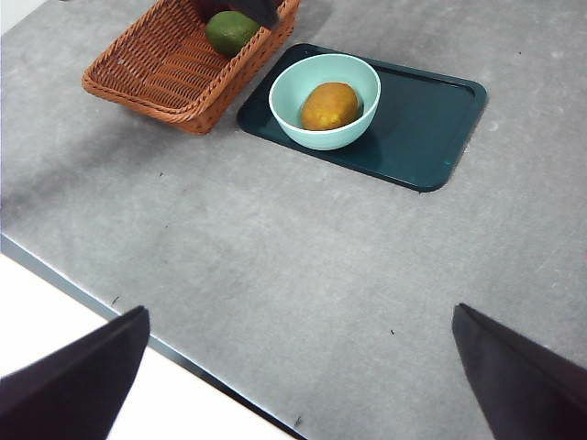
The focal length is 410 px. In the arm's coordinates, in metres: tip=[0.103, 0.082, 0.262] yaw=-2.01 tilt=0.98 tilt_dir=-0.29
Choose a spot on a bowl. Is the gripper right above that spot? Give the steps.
Bowl: pixel (292, 87)
Where the gripper would land: (365, 431)
Gap right in the image ≈ -0.052 m
Gap up in the image ≈ 0.343 m
Image right, in the arm's axes = (cos(yaw), sin(yaw)) = (cos(-2.01), sin(-2.01)) = (-0.425, -0.905)
Image up, in the arm's axes = (-sin(yaw), cos(yaw)) = (0.905, -0.425)
Move = gap right * image right + gap up * image up = -0.052 * (-0.425, -0.905) + 0.343 * (0.905, -0.425) = (0.333, -0.099) m
Target = tip + move = (0.103, 0.082) + (0.333, -0.099) = (0.436, -0.017) m
Distance to move = sqrt(0.333^2 + (-0.099)^2) = 0.347 m
Lined up (within 0.02 m)? 0.347 >= 0.02, so no
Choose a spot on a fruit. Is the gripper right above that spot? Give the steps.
Fruit: pixel (331, 107)
Where the gripper would land: (365, 431)
Gap right in the image ≈ -0.008 m
Gap up in the image ≈ 0.301 m
Image right, in the arm's axes = (cos(yaw), sin(yaw)) = (cos(-2.01), sin(-2.01)) = (-0.425, -0.905)
Image up, in the arm's axes = (-sin(yaw), cos(yaw)) = (0.905, -0.425)
Move = gap right * image right + gap up * image up = -0.008 * (-0.425, -0.905) + 0.301 * (0.905, -0.425) = (0.276, -0.121) m
Target = tip + move = (0.103, 0.082) + (0.276, -0.121) = (0.379, -0.039) m
Distance to move = sqrt(0.276^2 + (-0.121)^2) = 0.301 m
Lined up (within 0.02 m)? 0.301 >= 0.02, so no
